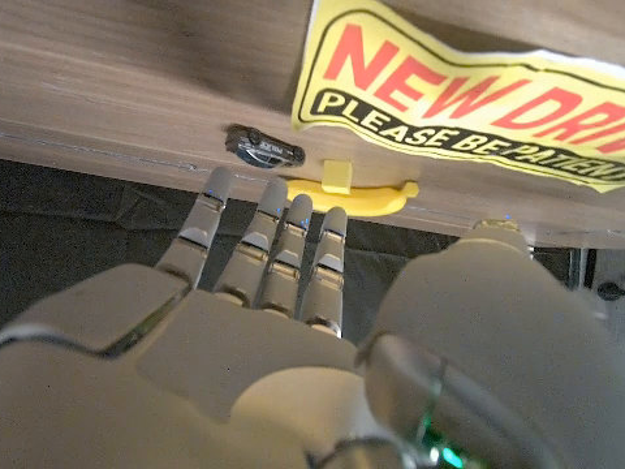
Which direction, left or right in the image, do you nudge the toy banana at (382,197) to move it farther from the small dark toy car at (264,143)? right
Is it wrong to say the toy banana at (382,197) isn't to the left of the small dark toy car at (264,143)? no
